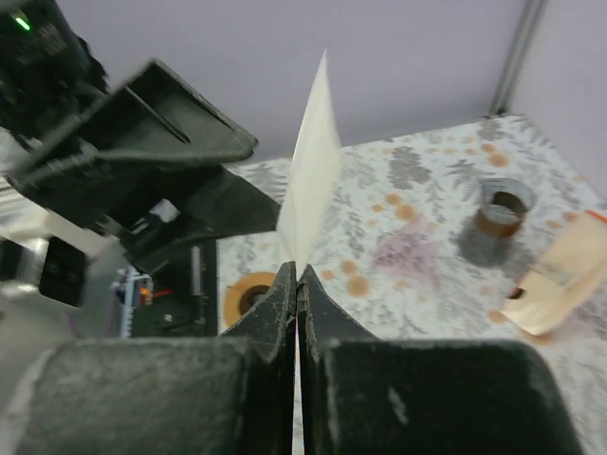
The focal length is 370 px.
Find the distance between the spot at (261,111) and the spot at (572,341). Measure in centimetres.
68.4 cm.
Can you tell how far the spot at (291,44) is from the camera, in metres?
0.698 m.
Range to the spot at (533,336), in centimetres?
53.0 cm.
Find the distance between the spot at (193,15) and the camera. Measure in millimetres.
632 mm.
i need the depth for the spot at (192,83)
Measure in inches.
28.5 in.
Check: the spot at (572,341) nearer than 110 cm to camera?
Yes.
